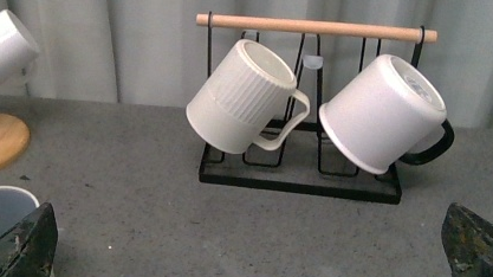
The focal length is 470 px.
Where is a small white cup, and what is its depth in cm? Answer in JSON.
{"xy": [0, 47], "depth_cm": 52.3}
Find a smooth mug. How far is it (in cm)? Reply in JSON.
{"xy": [381, 121], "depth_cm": 44.0}
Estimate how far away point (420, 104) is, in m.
0.426
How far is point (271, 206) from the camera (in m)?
0.512
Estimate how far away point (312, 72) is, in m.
0.525
